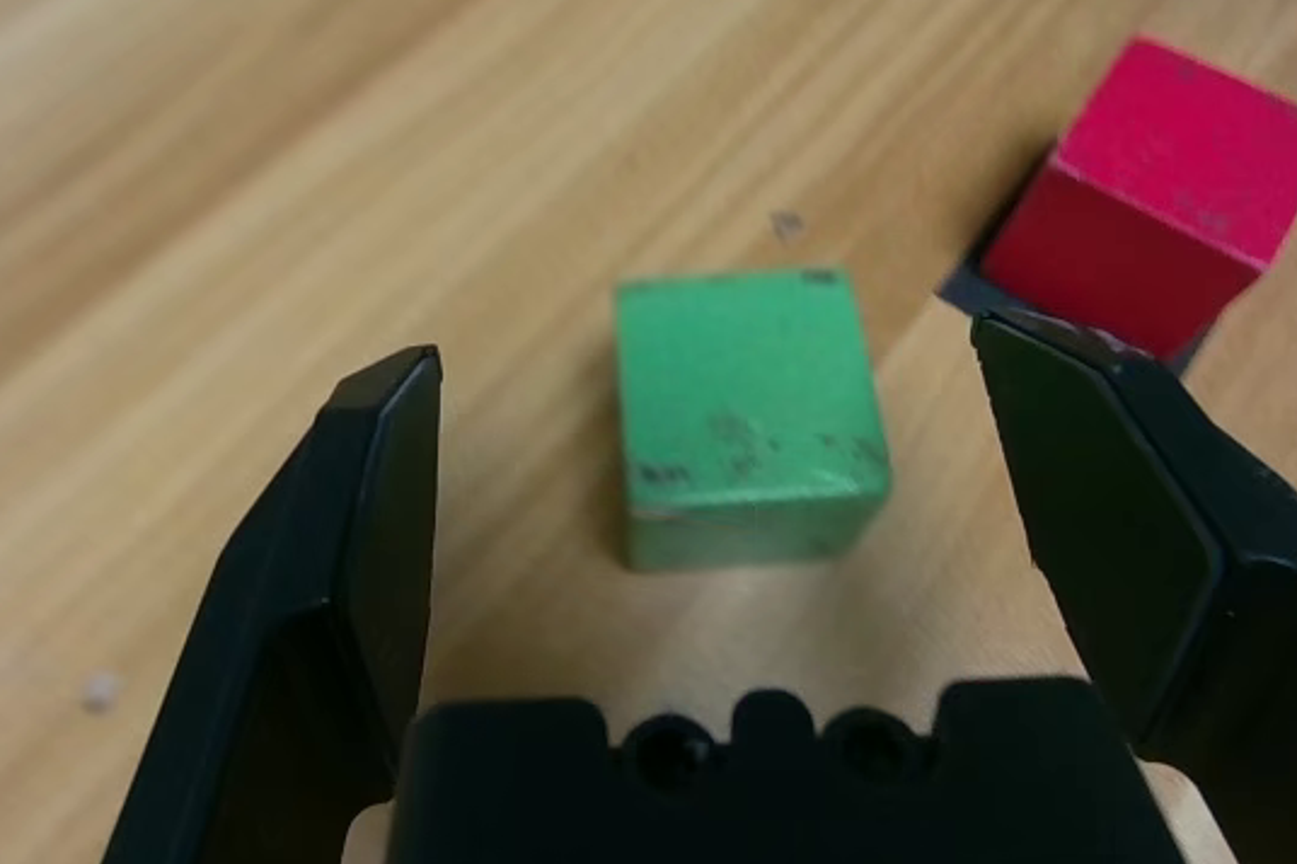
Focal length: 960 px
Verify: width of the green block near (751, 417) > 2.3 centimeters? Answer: yes
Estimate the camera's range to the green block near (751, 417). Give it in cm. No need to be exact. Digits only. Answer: 14
